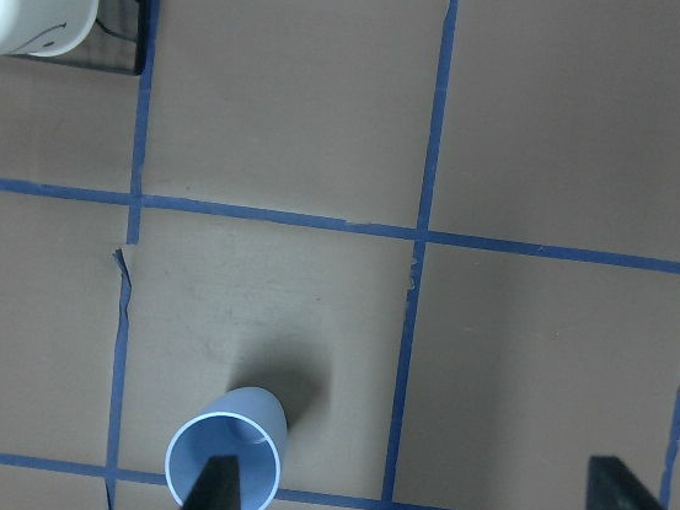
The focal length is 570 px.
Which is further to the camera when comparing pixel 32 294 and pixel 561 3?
pixel 32 294

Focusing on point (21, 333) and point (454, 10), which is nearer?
point (454, 10)

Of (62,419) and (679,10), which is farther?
(62,419)

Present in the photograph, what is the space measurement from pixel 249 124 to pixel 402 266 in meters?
0.173

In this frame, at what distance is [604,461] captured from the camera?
0.445 ft

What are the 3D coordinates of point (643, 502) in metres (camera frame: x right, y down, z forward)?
(0.064, 0.052, 0.117)

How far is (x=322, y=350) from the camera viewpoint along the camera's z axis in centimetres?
48.5

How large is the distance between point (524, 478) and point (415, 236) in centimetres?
23.1

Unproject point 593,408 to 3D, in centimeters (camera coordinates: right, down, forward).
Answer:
(21.7, 13.2, 47.8)

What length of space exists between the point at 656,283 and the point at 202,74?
0.415 metres

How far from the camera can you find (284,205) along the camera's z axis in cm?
47.9

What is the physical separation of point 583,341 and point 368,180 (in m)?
0.228

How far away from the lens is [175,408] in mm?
493

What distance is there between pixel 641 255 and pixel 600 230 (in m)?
0.040

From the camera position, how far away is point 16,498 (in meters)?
0.504

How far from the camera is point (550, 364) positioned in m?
0.477

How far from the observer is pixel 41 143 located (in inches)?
19.02

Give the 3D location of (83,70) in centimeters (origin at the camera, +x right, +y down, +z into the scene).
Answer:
(-21.0, -15.1, 47.8)

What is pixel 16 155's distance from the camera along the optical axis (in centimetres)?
48.5

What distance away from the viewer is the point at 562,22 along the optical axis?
460 millimetres

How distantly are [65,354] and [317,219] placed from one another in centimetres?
24.4
